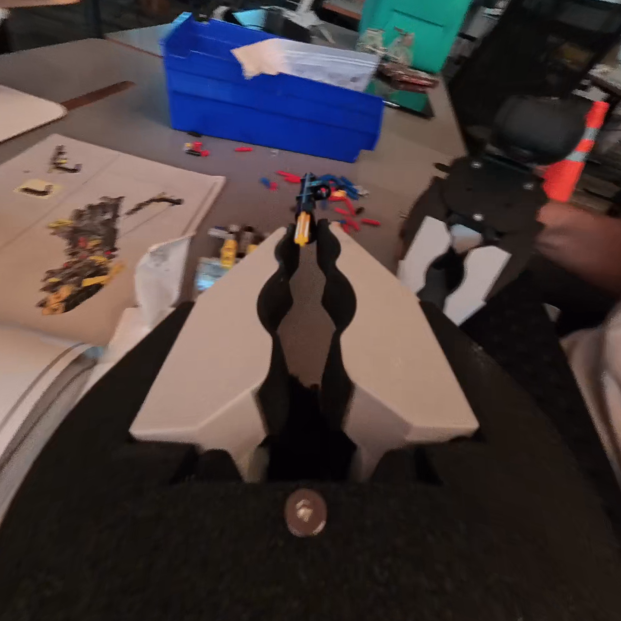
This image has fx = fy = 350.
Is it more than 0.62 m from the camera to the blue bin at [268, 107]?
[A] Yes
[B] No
[B]
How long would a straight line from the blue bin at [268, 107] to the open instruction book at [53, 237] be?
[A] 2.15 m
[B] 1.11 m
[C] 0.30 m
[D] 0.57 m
[C]
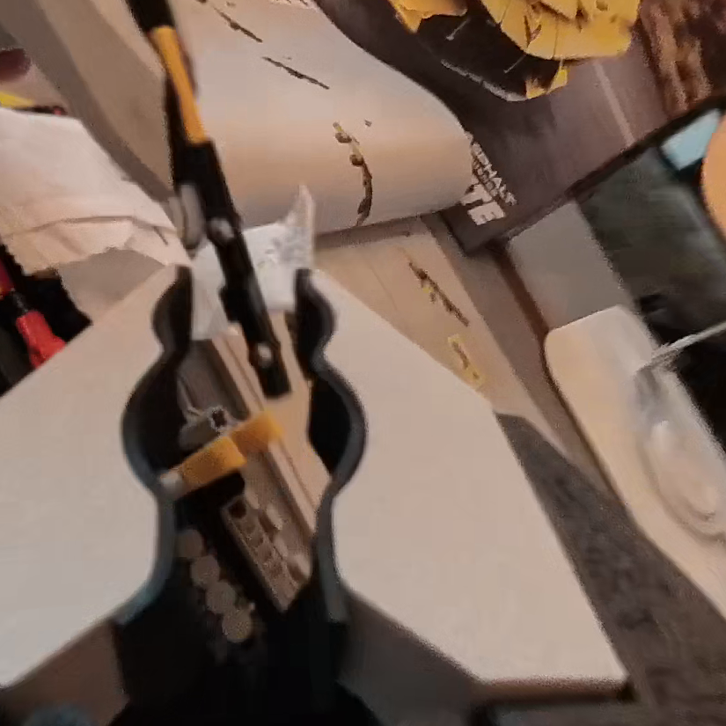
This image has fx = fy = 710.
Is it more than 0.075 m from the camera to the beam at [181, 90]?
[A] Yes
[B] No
[A]
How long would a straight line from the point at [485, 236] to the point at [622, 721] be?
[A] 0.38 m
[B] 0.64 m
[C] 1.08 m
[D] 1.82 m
[A]
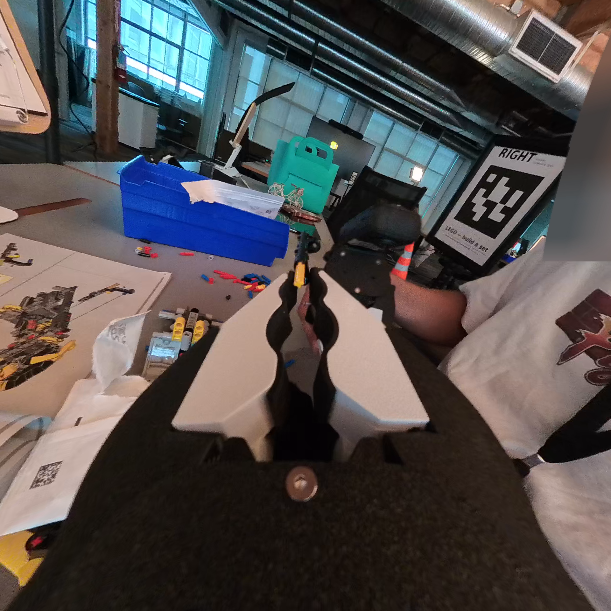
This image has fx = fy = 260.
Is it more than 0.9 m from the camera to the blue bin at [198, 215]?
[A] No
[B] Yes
[A]
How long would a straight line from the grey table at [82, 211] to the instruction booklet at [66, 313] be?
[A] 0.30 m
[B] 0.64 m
[A]
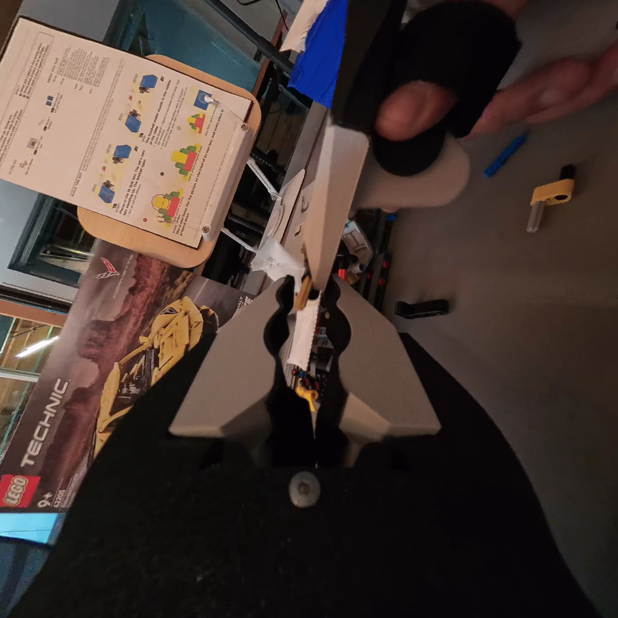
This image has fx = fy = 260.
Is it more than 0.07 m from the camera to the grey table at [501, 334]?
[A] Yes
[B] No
[A]
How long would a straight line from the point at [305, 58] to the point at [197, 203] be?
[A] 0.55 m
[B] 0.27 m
[B]
